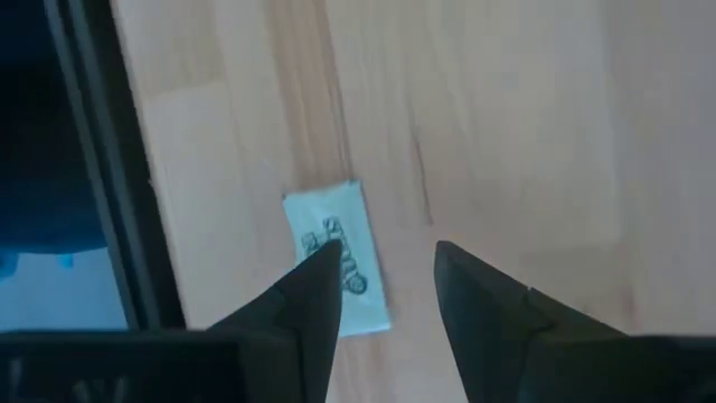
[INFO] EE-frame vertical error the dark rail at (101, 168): 1.8 cm up.
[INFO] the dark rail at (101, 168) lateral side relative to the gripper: Left.
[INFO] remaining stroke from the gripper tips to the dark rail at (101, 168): 4.1 cm.
